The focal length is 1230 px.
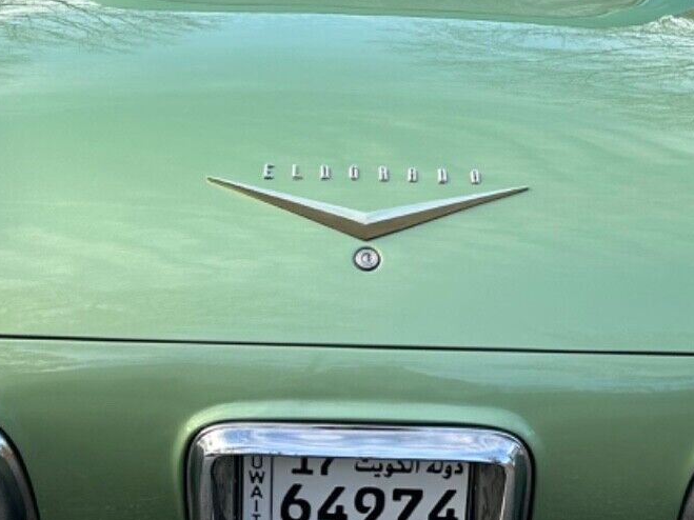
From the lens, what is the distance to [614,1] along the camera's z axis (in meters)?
2.52

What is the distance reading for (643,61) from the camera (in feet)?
6.86

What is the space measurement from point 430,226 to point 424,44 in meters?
0.48

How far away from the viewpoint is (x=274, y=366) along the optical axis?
1658 millimetres

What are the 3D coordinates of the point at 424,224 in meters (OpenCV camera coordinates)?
(0.11, -0.05, 1.72)

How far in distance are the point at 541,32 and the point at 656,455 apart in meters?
0.85

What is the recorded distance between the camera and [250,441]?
1.67 meters

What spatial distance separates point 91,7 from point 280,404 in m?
1.00

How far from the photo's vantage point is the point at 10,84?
1.97 metres

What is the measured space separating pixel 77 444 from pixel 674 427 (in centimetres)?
81

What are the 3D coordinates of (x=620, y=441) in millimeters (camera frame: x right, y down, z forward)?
(371, 244, 1671)

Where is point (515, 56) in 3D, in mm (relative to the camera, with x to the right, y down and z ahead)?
(287, -347, 2060)

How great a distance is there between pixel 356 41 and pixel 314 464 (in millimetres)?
746

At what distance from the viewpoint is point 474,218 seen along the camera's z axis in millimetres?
1728

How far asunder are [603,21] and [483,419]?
3.22 feet

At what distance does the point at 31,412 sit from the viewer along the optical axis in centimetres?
168

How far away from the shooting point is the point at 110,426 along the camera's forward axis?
168 cm

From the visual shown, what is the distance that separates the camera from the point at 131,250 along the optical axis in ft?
5.62
